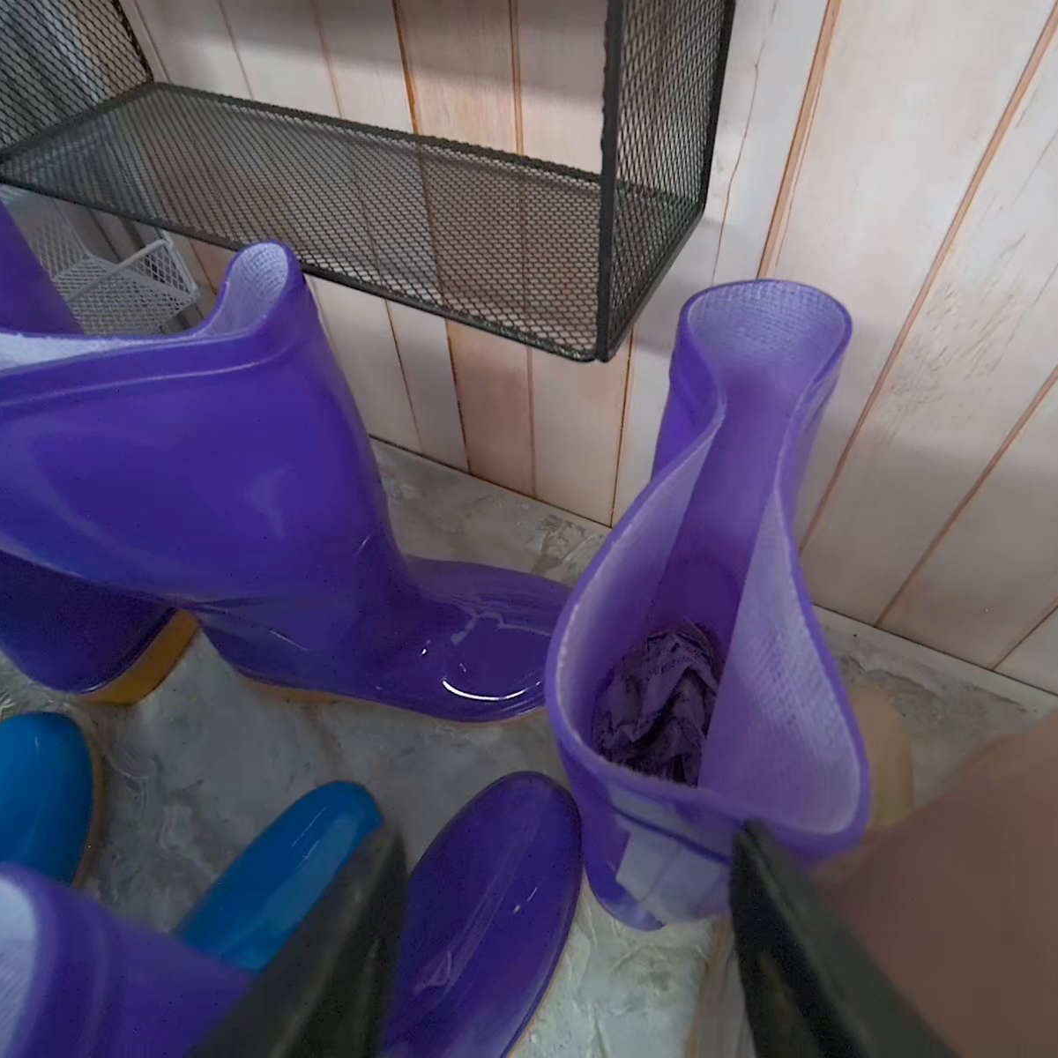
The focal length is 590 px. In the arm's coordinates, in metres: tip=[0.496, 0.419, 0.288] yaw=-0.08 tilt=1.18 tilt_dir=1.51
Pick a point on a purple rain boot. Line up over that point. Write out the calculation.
Purple rain boot: at (167, 468)
Going straight down, the gripper lands at: (595, 1002)
Offset right in the image ~ -0.145 m
Offset up in the image ~ 0.124 m
Image right, in the arm's axes = (cos(yaw), sin(yaw)) = (cos(-0.08), sin(-0.08)) = (0.997, -0.080)
Image up, in the arm's axes = (-sin(yaw), cos(yaw)) = (0.080, 0.997)
Move = offset right * image right + offset up * image up = -0.145 * (0.997, -0.080) + 0.124 * (0.080, 0.997) = (-0.135, 0.135) m
Target = tip + move = (0.496, 0.419) + (-0.135, 0.135) = (0.361, 0.554) m
Length of the move = sqrt((-0.135)**2 + 0.135**2) = 0.191 m
Lined up to begin with (within 0.02 m)? 0.191 >= 0.02, so no
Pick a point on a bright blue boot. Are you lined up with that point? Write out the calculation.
Bright blue boot: at (15, 802)
Going straight down, the gripper lands at: (595, 1002)
Offset right in the image ~ -0.303 m
Offset up in the image ~ 0.072 m
Image right, in the arm's axes = (cos(yaw), sin(yaw)) = (cos(-0.08), sin(-0.08)) = (0.997, -0.080)
Image up, in the arm's axes = (-sin(yaw), cos(yaw)) = (0.080, 0.997)
Move = offset right * image right + offset up * image up = -0.303 * (0.997, -0.080) + 0.072 * (0.080, 0.997) = (-0.296, 0.096) m
Target = tip + move = (0.496, 0.419) + (-0.296, 0.096) = (0.200, 0.515) m
Length of the move = sqrt((-0.296)**2 + 0.096**2) = 0.311 m
Lined up (within 0.02 m)? 0.311 >= 0.02, so no
